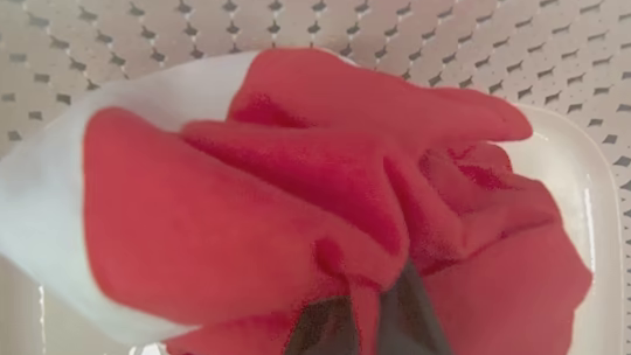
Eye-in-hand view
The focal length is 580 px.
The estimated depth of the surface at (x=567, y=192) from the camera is 26.4 centimeters.
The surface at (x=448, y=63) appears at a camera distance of 21.1 centimeters.
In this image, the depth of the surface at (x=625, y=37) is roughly 18.3 centimeters.
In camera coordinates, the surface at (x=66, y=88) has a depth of 21.0 centimeters.
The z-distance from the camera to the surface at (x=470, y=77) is 21.9 centimeters.
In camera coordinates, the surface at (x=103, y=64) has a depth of 20.3 centimeters.
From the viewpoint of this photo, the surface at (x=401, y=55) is 20.4 centimeters away.
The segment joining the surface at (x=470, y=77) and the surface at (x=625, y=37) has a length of 5.6 centimeters.
